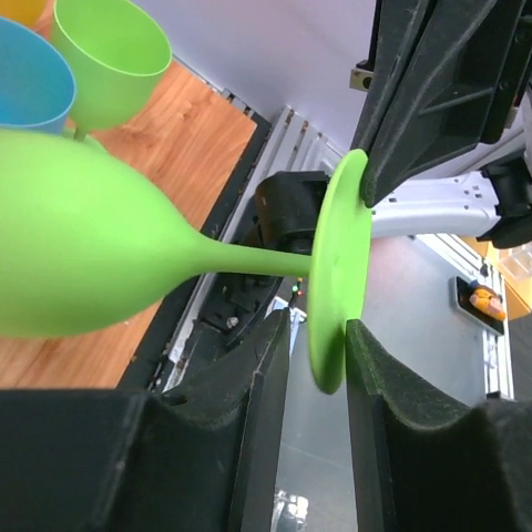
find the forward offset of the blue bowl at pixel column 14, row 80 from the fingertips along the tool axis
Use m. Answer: Something like 0.206 m.
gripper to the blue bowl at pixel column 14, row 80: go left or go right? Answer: Left, no doubt.
